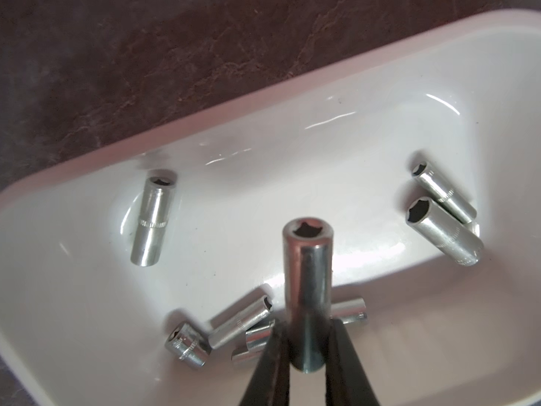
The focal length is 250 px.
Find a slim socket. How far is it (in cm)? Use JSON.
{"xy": [430, 219], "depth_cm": 14.2}
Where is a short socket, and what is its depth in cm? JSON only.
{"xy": [185, 343], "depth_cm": 16.5}
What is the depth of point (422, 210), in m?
0.145
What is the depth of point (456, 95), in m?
0.134
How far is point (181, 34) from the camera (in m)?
0.131
